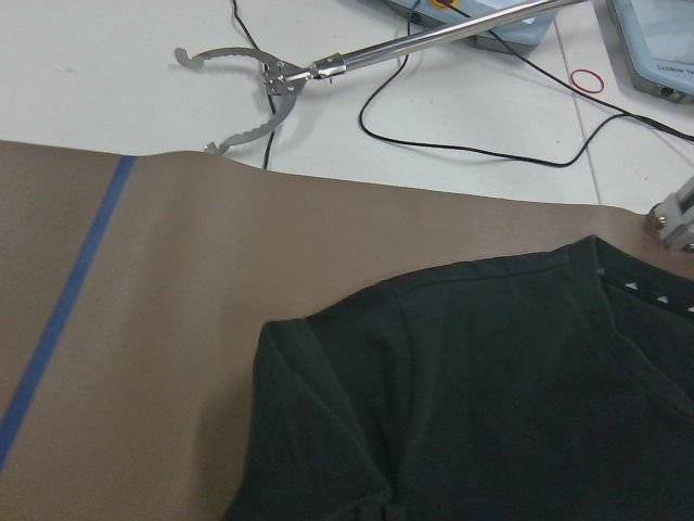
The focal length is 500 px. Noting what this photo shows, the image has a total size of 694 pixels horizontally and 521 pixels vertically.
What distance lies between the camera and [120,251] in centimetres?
30.5

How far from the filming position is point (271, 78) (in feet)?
1.703

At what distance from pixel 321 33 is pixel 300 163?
0.212m

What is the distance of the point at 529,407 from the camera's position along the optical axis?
273 mm

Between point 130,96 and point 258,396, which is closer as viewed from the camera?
point 258,396

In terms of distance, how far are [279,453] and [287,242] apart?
0.130 m

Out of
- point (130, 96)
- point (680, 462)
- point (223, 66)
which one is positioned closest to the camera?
point (680, 462)

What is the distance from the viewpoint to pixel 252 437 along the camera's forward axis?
24.8cm

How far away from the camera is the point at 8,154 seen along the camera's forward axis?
0.336 m

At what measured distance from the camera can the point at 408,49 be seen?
1.795ft

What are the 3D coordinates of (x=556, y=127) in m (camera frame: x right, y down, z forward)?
(0.232, -0.151, 0.560)

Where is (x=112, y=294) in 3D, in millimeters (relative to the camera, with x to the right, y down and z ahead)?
(-135, 18, 290)

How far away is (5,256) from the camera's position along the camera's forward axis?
0.975 ft

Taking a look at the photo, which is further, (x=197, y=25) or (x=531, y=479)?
(x=197, y=25)

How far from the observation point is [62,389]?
0.849 feet

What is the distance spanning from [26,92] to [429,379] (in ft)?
1.622

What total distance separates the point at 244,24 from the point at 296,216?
38.0 centimetres

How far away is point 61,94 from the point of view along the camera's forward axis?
0.508m

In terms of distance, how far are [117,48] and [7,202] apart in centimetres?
31.2

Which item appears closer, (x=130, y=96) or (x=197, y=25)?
(x=130, y=96)

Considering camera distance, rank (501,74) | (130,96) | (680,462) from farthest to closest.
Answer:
(501,74), (130,96), (680,462)

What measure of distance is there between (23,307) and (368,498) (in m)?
0.214

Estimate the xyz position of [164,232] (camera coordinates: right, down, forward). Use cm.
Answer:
(-11.4, -1.9, 31.4)
